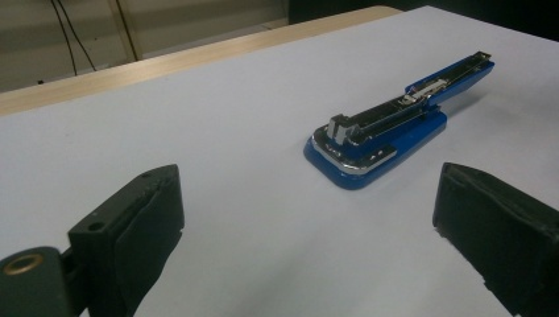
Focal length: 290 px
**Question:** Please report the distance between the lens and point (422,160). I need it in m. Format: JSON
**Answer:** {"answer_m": 0.224}

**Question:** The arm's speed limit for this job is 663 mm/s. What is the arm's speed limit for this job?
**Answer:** The arm's speed limit is 663 mm/s.

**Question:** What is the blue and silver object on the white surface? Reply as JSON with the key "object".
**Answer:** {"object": "stapler"}

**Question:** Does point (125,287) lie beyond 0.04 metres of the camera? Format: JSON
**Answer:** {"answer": true}

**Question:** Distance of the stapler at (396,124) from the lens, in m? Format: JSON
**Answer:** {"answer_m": 0.218}

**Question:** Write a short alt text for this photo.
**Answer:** A blue stapler lies opened out on a white surface in front of a dark two-fingered gripper.

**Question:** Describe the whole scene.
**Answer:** A blue and silver office tool lies on a white surface with a light wood-coloured strip along its far edge. Two dark gripper fingers reach in from the lower left and lower right. Dark cables hang against a dim background at the upper left.

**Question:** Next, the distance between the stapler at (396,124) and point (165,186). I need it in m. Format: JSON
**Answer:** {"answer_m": 0.188}

